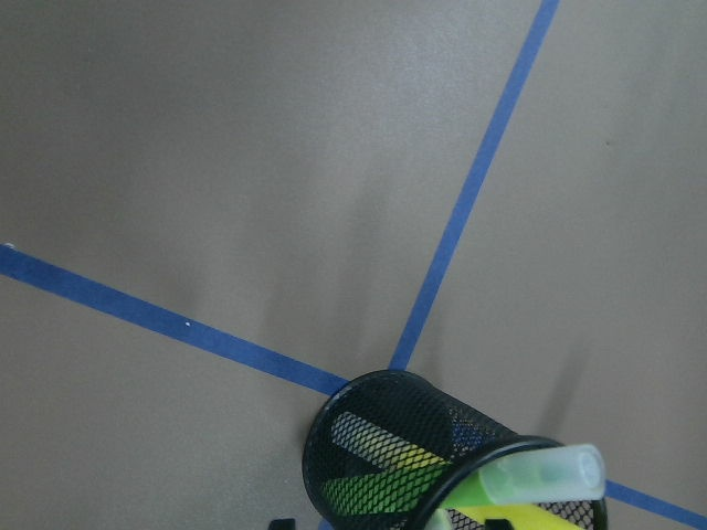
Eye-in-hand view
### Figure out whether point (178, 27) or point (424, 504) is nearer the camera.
point (424, 504)

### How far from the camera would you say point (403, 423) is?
21.7 cm

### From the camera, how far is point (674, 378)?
34.1 cm

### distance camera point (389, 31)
23.8 cm

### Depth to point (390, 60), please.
24.0 cm

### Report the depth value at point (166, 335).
21.2 cm

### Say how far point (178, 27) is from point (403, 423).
18.6 cm

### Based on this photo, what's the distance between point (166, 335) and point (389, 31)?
16.9 cm

